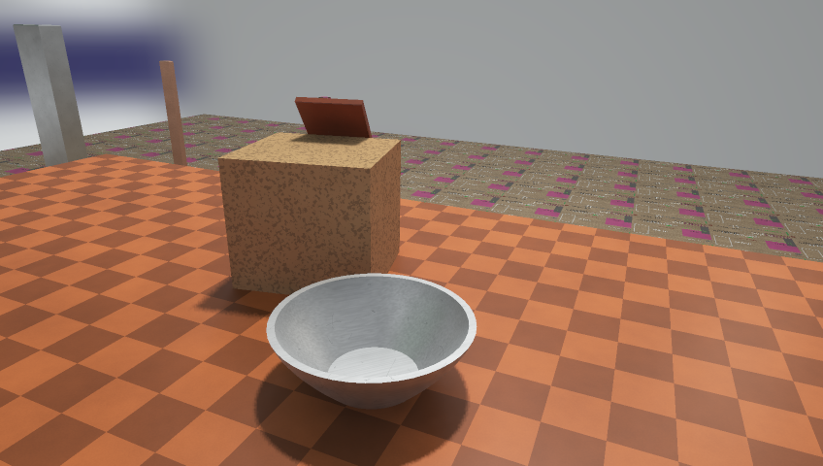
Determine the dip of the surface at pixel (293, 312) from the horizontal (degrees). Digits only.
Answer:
62
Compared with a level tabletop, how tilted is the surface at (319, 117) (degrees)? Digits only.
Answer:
52
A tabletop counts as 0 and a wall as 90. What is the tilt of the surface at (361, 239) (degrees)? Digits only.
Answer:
90
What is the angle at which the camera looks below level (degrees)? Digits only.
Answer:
21
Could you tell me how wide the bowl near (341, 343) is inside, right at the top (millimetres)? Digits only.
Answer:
108
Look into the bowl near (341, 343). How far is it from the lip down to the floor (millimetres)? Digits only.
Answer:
37
